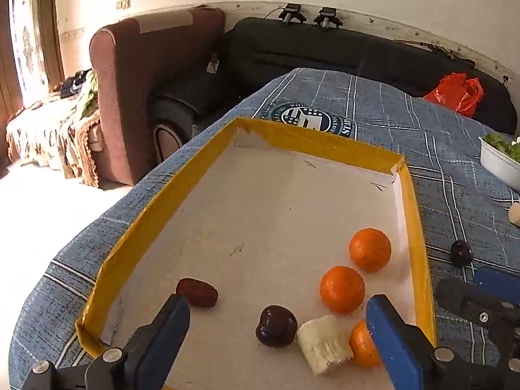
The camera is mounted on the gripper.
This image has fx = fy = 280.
[INFO] farther one between the red date and the pale fruit chunk: the red date
[INFO] the dark plum width, estimated: 1.0in
[INFO] distance from camera to the yellow-rimmed white tray: 13.5in
[INFO] nearer to lens (the dark plum / the brown armchair): the dark plum
